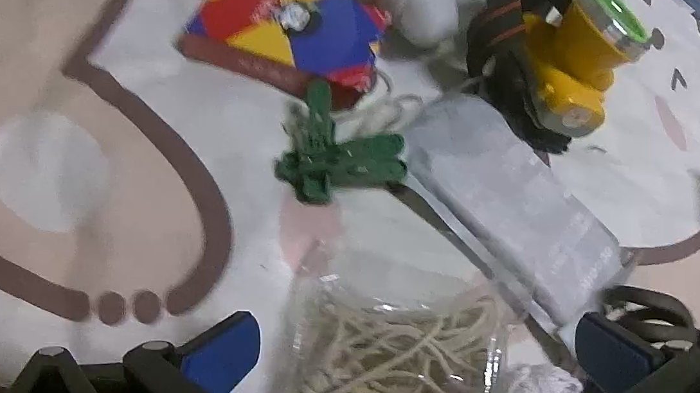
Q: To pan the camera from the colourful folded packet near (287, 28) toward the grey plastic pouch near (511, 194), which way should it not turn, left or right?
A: left
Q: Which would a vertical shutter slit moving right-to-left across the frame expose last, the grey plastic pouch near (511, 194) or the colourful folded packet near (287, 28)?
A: the colourful folded packet
